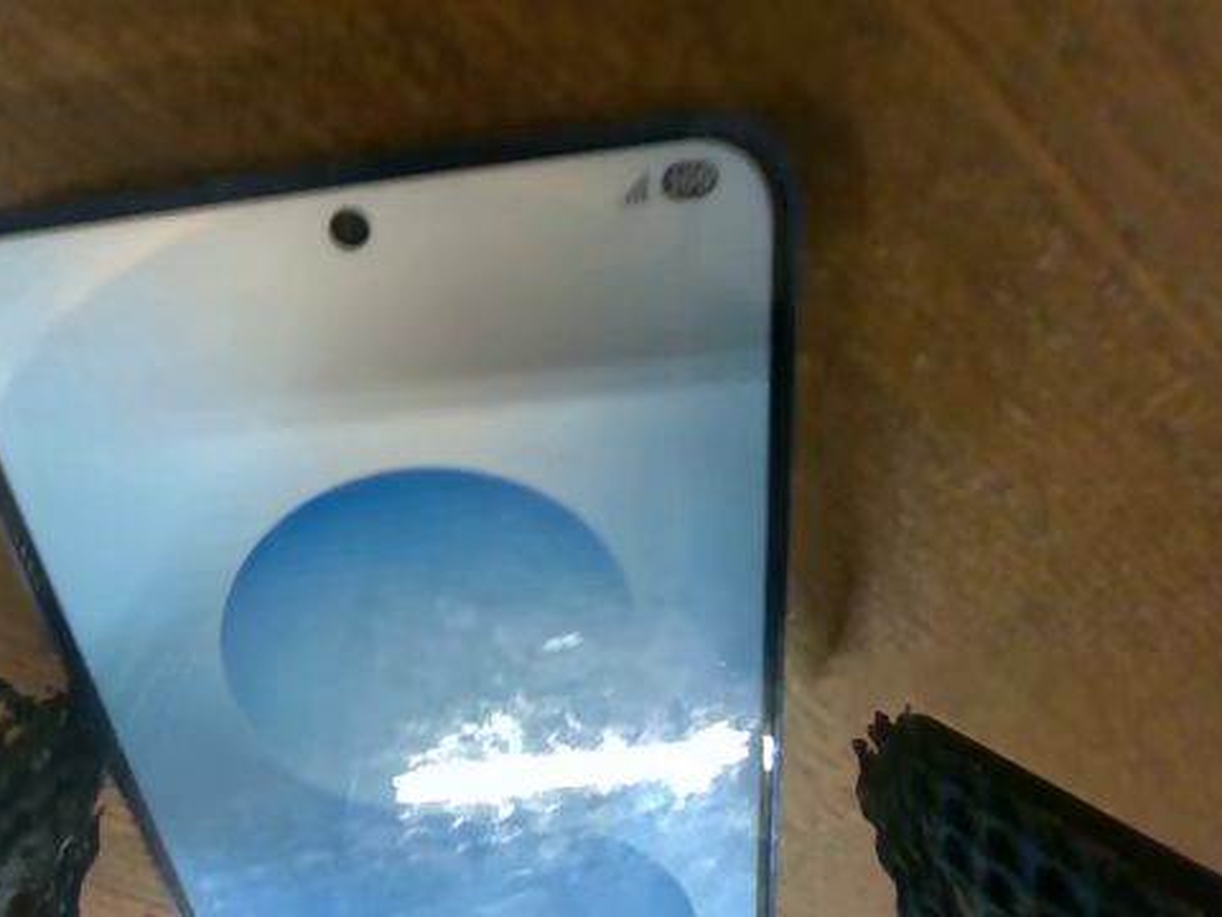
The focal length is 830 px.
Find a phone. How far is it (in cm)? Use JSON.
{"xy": [367, 403], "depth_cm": 7.9}
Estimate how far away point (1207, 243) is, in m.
0.09
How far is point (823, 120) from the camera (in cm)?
7.9
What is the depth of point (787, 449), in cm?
8.7
